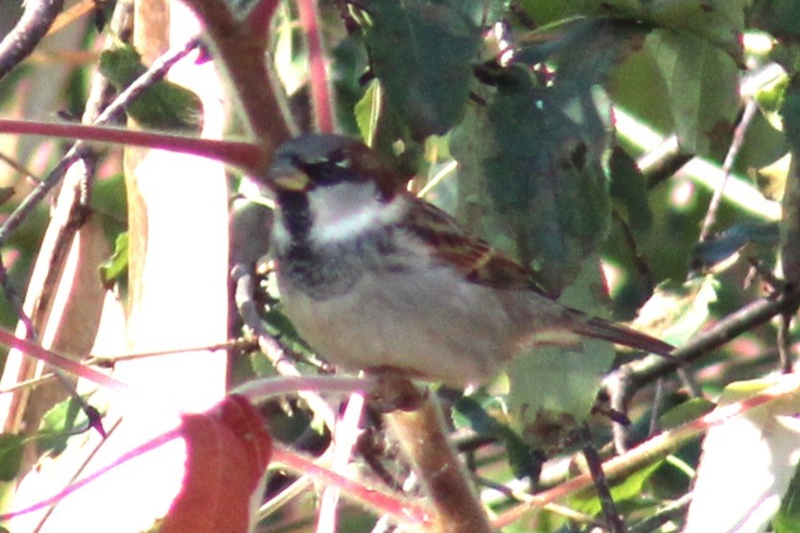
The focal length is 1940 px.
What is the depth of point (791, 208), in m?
0.650
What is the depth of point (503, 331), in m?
0.693
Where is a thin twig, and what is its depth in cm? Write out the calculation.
Position in the image: (727, 167)
Edge pixels: (700, 242), (752, 100)
Apparent size = √((752 − 700)² + (242 − 100)²) = 151 px
True size ≈ 5.8 cm
Distance = focal length × true size / apparent size = 1940 × 5.8 / 151 = 74.5 cm
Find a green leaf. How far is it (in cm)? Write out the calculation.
Position in the image: (545, 150)
Edge pixels: (520, 260), (576, 22)
Apparent size = √((576 − 520)² + (260 − 22)²) = 244 px
True size ≈ 7.1 cm
Distance = focal length × true size / apparent size = 1940 × 7.1 / 244 = 56.5 cm
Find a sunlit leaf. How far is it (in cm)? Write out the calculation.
Position in the image: (560, 371)
Edge pixels: (529, 442), (599, 266)
Apparent size = √((599 − 529)² + (442 − 266)²) = 189 px
True size ≈ 6.2 cm
Distance = focal length × true size / apparent size = 1940 × 6.2 / 189 = 63.6 cm
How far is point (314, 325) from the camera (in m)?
0.623
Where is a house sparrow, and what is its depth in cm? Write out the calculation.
Position in the image: (403, 273)
Edge pixels: (268, 181), (668, 354)
Apparent size = √((668 − 268)² + (354 − 181)²) = 436 px
True size ≈ 14.4 cm
Distance = focal length × true size / apparent size = 1940 × 14.4 / 436 = 64.1 cm
